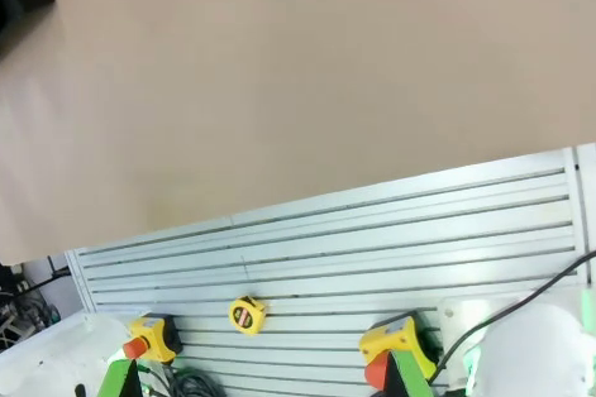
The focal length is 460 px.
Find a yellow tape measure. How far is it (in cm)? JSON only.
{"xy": [248, 312], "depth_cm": 72.0}
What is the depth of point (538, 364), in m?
0.394
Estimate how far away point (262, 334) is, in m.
0.746
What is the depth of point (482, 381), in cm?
43.6
